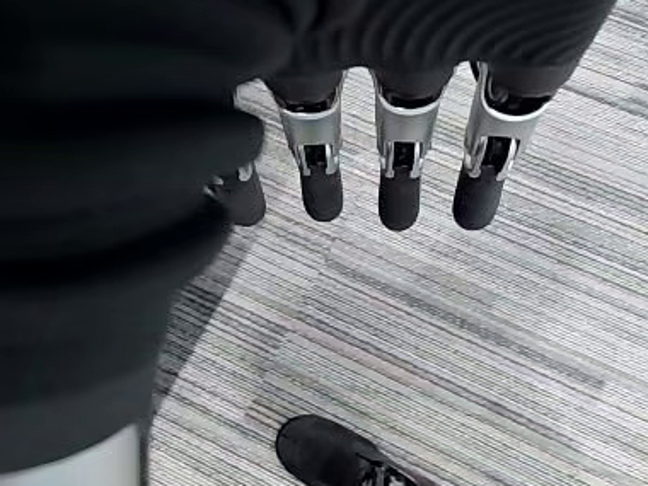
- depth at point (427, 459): 53 centimetres.
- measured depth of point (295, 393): 57 centimetres.
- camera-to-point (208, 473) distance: 55 centimetres.
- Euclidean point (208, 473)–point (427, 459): 23 centimetres.
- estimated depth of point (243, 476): 55 centimetres.
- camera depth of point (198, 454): 56 centimetres.
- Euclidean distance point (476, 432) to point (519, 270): 18 centimetres.
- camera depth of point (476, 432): 54 centimetres.
